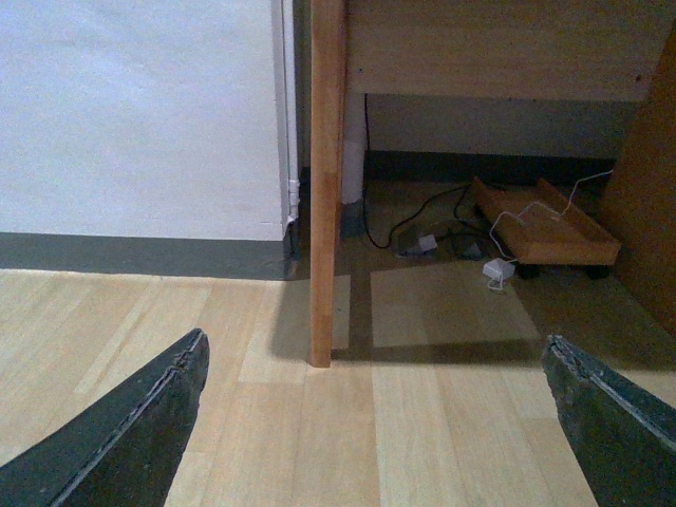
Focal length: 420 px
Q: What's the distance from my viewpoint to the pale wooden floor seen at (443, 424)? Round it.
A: 69 centimetres
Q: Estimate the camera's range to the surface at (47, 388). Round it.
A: 73 centimetres
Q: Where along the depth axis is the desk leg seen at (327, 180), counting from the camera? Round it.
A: 59 centimetres
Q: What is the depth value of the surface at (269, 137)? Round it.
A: 90 centimetres
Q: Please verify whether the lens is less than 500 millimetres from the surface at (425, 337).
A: no
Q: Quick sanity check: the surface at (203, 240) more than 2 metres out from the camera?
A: no
